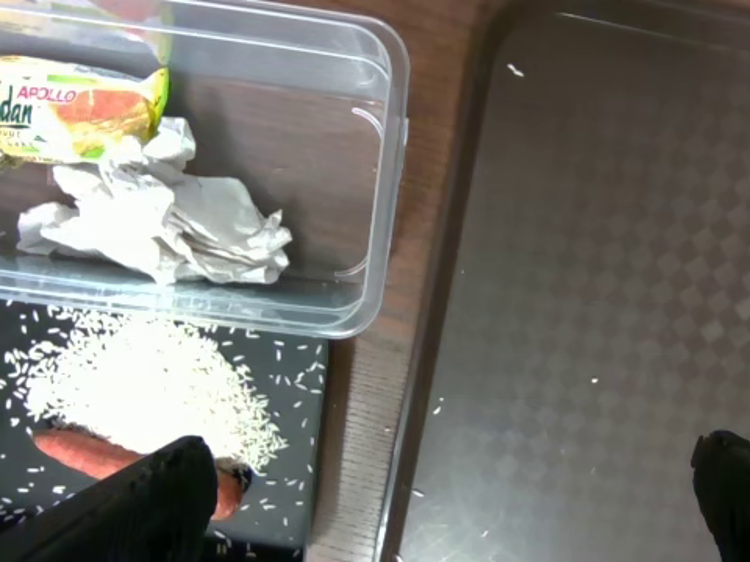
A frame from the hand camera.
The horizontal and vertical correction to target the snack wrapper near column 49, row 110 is 22.3 centimetres left and 3.5 centimetres up.
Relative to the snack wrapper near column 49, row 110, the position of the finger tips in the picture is lower.
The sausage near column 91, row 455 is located 31.5 centimetres from the end effector's fingertips.
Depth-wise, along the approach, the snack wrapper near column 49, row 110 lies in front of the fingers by 22.1 centimetres.
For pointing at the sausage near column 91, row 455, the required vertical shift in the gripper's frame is down.
